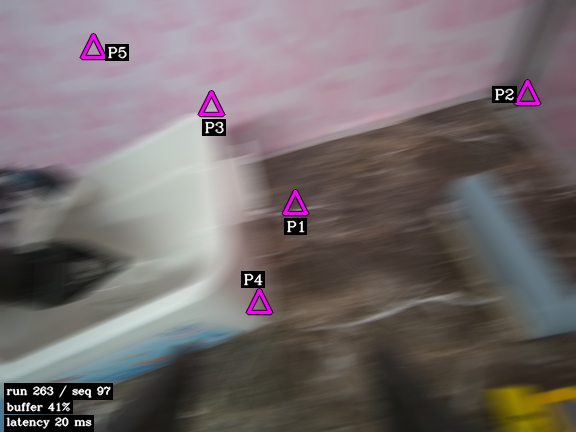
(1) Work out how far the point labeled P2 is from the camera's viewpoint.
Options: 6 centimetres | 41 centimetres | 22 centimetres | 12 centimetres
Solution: 41 centimetres
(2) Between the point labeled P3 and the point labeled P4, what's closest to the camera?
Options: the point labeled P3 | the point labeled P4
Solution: the point labeled P4
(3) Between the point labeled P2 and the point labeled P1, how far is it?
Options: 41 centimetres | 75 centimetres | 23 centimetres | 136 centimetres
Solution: 41 centimetres
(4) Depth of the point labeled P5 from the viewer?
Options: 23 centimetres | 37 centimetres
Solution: 37 centimetres
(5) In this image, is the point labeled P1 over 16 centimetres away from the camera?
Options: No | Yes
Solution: Yes
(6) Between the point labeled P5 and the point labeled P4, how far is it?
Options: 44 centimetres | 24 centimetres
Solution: 44 centimetres
